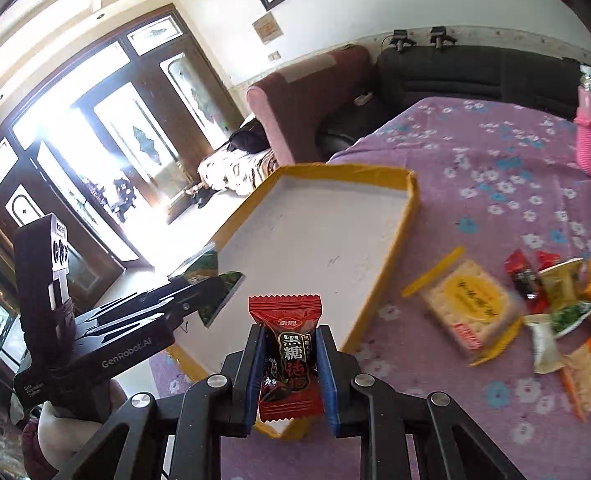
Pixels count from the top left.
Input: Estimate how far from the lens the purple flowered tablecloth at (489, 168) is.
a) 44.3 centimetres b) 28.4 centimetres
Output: b)
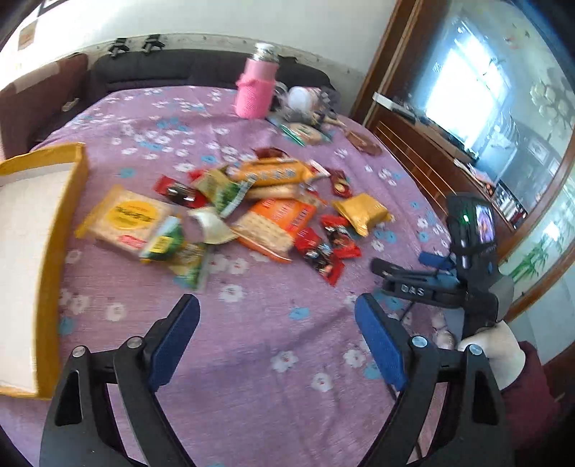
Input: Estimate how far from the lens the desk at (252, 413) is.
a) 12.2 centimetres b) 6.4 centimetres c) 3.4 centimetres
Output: a)
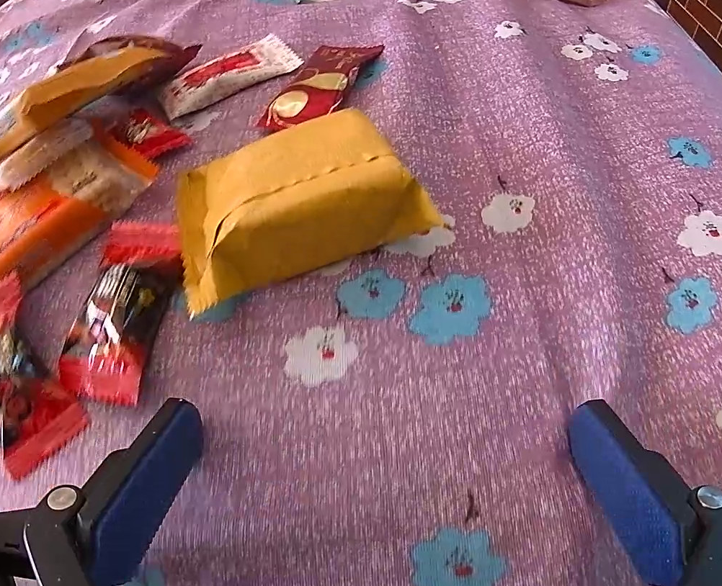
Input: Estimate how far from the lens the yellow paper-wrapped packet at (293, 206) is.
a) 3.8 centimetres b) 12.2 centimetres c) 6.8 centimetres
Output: b)
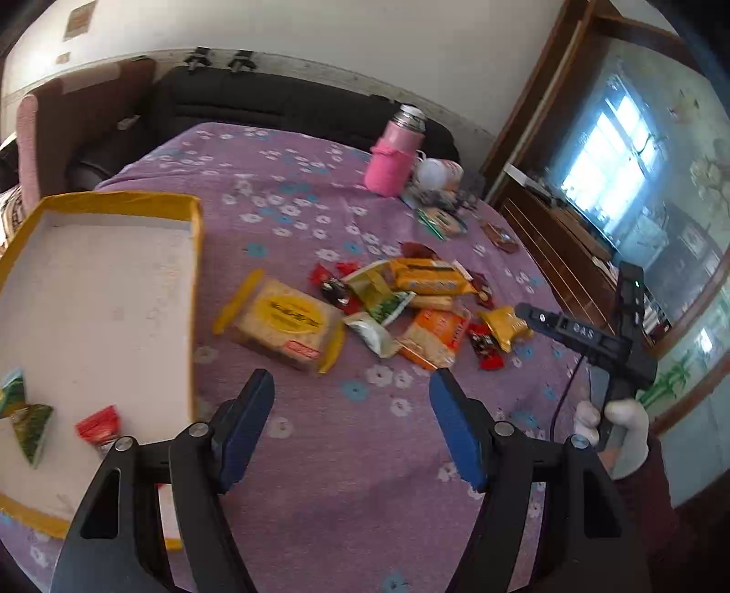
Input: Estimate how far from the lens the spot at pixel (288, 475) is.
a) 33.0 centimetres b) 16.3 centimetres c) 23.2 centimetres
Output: b)
